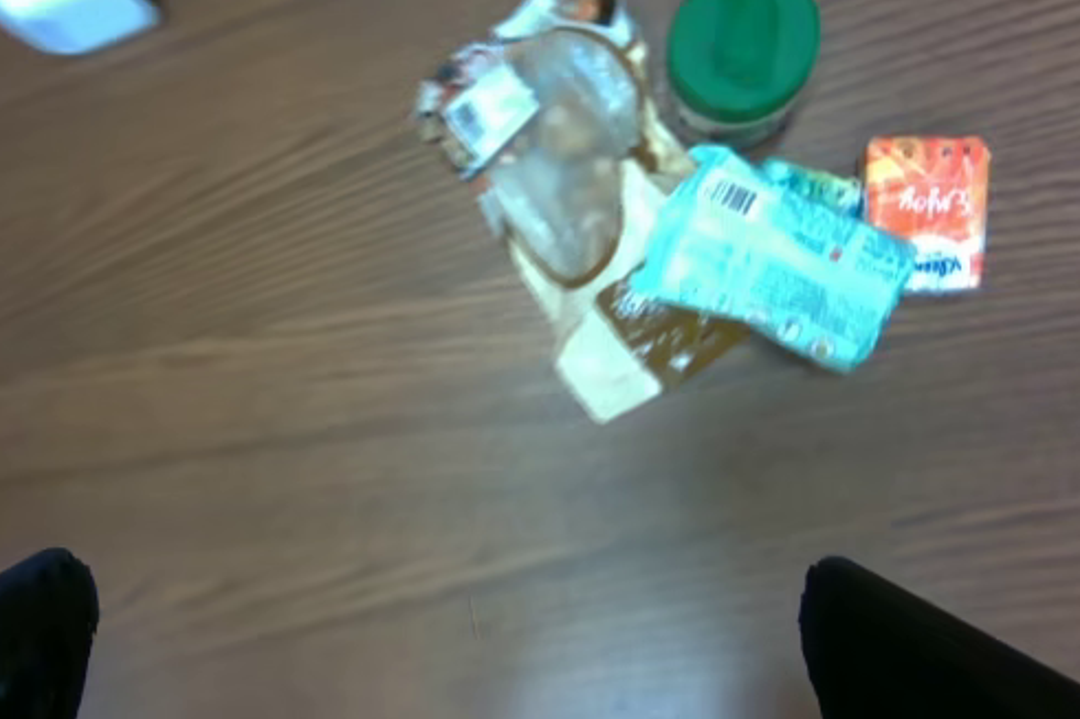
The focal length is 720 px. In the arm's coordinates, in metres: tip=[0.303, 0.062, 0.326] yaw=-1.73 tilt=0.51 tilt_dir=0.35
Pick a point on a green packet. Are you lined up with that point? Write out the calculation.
Green packet: pixel (759, 256)
Spot straight below the gripper: (614, 395)
Gap right in the image ≈ 0.070 m
Gap up in the image ≈ 0.072 m
Image right, in the arm's axes = (cos(yaw), sin(yaw)) = (cos(-1.73), sin(-1.73)) = (-0.159, -0.987)
Image up, in the arm's axes = (-sin(yaw), cos(yaw)) = (0.987, -0.159)
Move = gap right · image right + gap up · image up = 0.070 · (-0.159, -0.987) + 0.072 · (0.987, -0.159) = (0.060, -0.081) m
Goal = tip + move = (0.303, 0.062) + (0.060, -0.081) = (0.363, -0.019) m
Distance to move = √(0.060² + (-0.081)²) = 0.101 m
Lined up (within 0.02 m)? 0.101 ≥ 0.02, so no
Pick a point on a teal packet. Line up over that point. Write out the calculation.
Teal packet: pixel (823, 187)
Spot straight below the gripper: (614, 395)
Gap right in the image ≈ 0.105 m
Gap up in the image ≈ 0.109 m
Image right, in the arm's axes = (cos(yaw), sin(yaw)) = (cos(-1.73), sin(-1.73)) = (-0.159, -0.987)
Image up, in the arm's axes = (-sin(yaw), cos(yaw)) = (0.987, -0.159)
Move = gap right · image right + gap up · image up = 0.105 · (-0.159, -0.987) + 0.109 · (0.987, -0.159) = (0.091, -0.121) m
Goal = tip + move = (0.303, 0.062) + (0.091, -0.121) = (0.394, -0.059) m
Distance to move = √(0.091² + (-0.121)²) = 0.151 m
Already lined up (within 0.02 m)? 0.151 ≥ 0.02, so no
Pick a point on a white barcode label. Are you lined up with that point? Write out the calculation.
White barcode label: pixel (491, 111)
Spot straight below the gripper: (614, 395)
Gap right in the image ≈ -0.067 m
Gap up in the image ≈ 0.159 m
Image right, in the arm's axes = (cos(yaw), sin(yaw)) = (cos(-1.73), sin(-1.73)) = (-0.159, -0.987)
Image up, in the arm's axes = (-sin(yaw), cos(yaw)) = (0.987, -0.159)
Move = gap right · image right + gap up · image up = -0.067 · (-0.159, -0.987) + 0.159 · (0.987, -0.159) = (0.168, 0.041) m
Goal = tip + move = (0.303, 0.062) + (0.168, 0.041) = (0.471, 0.103) m
Distance to move = √(0.168² + 0.041²) = 0.173 m
Lined up (within 0.02 m)? 0.173 ≥ 0.02, so no
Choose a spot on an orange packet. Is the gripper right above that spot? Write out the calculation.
Orange packet: pixel (924, 170)
Spot straight below the gripper: (614, 395)
Gap right in the image ≈ 0.151 m
Gap up in the image ≈ 0.115 m
Image right, in the arm's axes = (cos(yaw), sin(yaw)) = (cos(-1.73), sin(-1.73)) = (-0.159, -0.987)
Image up, in the arm's axes = (-sin(yaw), cos(yaw)) = (0.987, -0.159)
Move = gap right · image right + gap up · image up = 0.151 · (-0.159, -0.987) + 0.115 · (0.987, -0.159) = (0.089, -0.167) m
Goal = tip + move = (0.303, 0.062) + (0.089, -0.167) = (0.392, -0.105) m
Distance to move = √(0.089² + (-0.167)²) = 0.189 m
Lined up (within 0.02 m)? 0.189 ≥ 0.02, so no
